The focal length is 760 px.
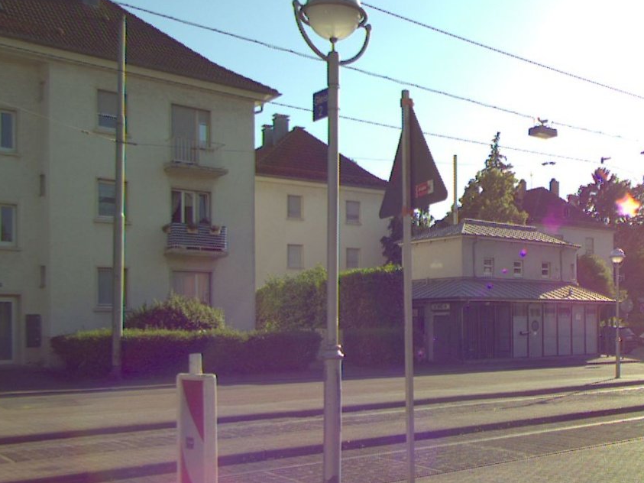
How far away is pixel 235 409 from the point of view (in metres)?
13.8

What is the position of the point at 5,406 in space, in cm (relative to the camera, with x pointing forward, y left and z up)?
(1591, 612, -315)

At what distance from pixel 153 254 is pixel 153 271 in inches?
24.0

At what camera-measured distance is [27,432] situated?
37.6 ft

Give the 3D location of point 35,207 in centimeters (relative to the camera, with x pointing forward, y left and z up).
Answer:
(2659, 907, 98)

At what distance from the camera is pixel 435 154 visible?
5199mm

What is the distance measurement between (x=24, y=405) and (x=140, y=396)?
2.41m

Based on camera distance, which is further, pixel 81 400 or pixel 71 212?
pixel 71 212

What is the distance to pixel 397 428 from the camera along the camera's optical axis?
1029cm

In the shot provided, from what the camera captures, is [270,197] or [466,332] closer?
[466,332]

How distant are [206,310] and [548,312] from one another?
609 inches

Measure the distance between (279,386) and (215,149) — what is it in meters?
12.5

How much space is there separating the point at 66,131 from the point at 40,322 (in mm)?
6010

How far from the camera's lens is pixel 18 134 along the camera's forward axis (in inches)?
1047

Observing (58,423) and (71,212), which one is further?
(71,212)

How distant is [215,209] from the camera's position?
29279 millimetres

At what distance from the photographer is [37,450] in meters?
10.1

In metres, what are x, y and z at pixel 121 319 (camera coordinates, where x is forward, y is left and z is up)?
(22.68, 5.60, -2.16)

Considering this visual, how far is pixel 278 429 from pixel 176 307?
1495 centimetres

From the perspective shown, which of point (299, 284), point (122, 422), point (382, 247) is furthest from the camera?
point (382, 247)

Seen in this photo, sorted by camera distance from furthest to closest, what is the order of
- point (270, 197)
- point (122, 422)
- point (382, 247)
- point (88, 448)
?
point (382, 247), point (270, 197), point (122, 422), point (88, 448)

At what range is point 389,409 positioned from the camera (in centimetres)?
1412

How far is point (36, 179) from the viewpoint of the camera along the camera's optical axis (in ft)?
87.6
